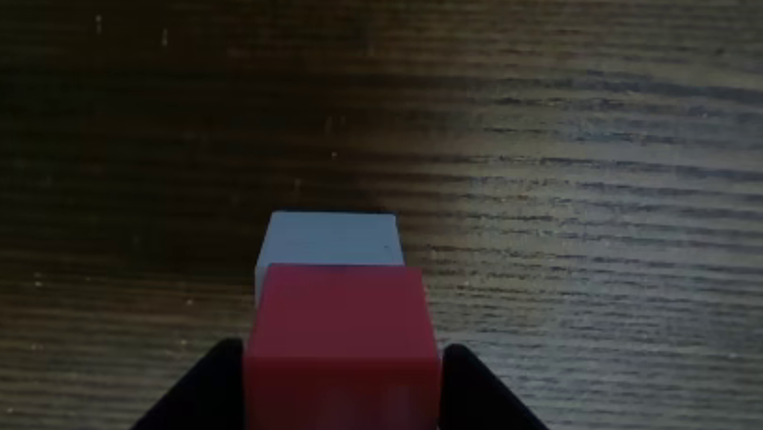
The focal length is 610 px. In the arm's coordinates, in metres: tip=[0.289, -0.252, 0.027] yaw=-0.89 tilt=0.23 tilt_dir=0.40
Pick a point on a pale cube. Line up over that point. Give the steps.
Pale cube: at (332, 239)
Going straight down, the gripper lands at: (335, 380)
Gap right in the image ~ 0.000 m
Gap up in the image ~ 0.016 m
Image right, in the arm's axes = (cos(yaw), sin(yaw)) = (cos(-0.89), sin(-0.89)) = (0.629, -0.777)
Image up, in the arm's axes = (-sin(yaw), cos(yaw)) = (0.777, 0.629)
Move = gap right * image right + gap up * image up = 0.000 * (0.629, -0.777) + 0.016 * (0.777, 0.629) = (0.012, 0.010) m
Goal = tip + move = (0.289, -0.252) + (0.012, 0.010) = (0.301, -0.242) m
Length of the move = sqrt(0.012**2 + 0.010**2) = 0.016 m
Lined up before the move (within 0.02 m)? 0.016 < 0.02, so yes
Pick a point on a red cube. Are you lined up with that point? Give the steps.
Red cube: at (344, 402)
Going straight down, the gripper lands at: (335, 380)
Gap right in the image ~ 0.001 m
Gap up in the image ~ 0.009 m (as if seen from straight overhead; perspective puts the point's pixel below the landing spot)
Image right, in the arm's axes = (cos(yaw), sin(yaw)) = (cos(-0.89), sin(-0.89)) = (0.629, -0.777)
Image up, in the arm's axes = (-sin(yaw), cos(yaw)) = (0.777, 0.629)
Move = gap right * image right + gap up * image up = 0.001 * (0.629, -0.777) + 0.009 * (0.777, 0.629) = (0.008, 0.005) m
Goal = tip + move = (0.289, -0.252) + (0.008, 0.005) = (0.297, -0.247) m
Length of the move = sqrt(0.008**2 + 0.005**2) = 0.009 m
Lined up (within 0.02 m)? 0.009 < 0.02, so yes
